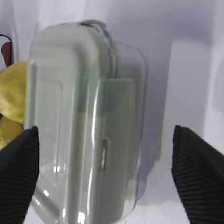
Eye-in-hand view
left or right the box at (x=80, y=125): left
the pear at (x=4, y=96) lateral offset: left: 3.9 in
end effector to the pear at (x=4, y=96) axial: 5.4 in
